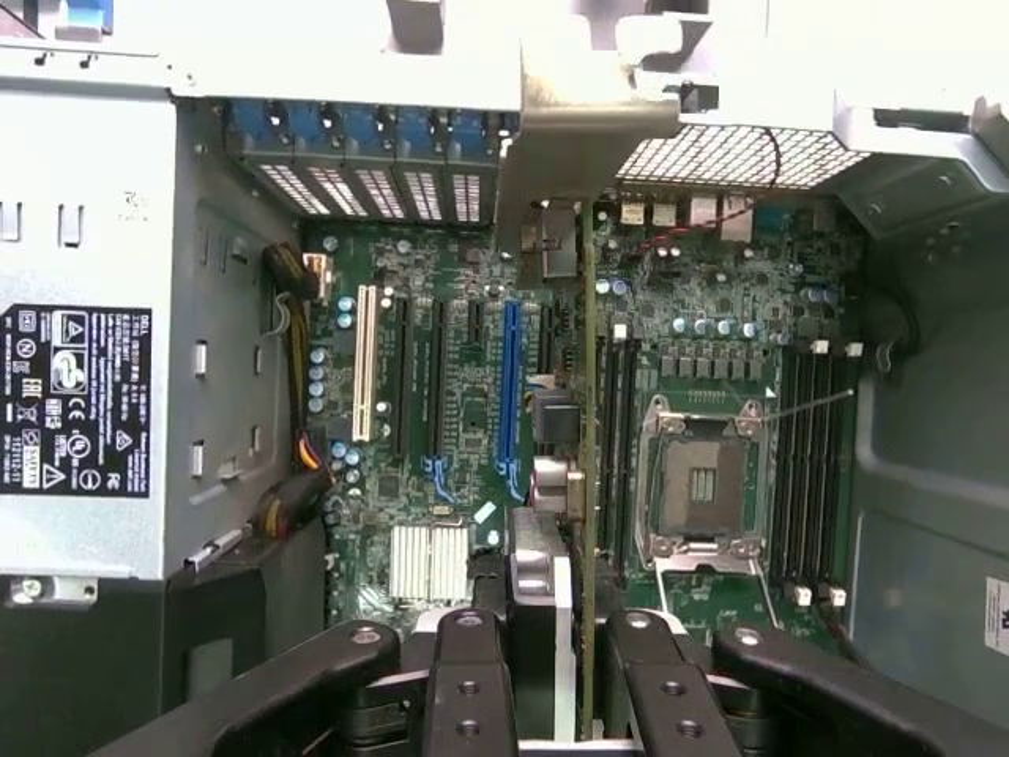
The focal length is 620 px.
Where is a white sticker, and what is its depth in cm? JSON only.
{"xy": [997, 607], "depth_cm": 26.6}
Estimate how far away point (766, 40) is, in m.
0.382
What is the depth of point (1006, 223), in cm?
25.5
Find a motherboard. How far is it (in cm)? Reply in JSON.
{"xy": [443, 369], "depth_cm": 35.3}
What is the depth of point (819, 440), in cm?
36.5
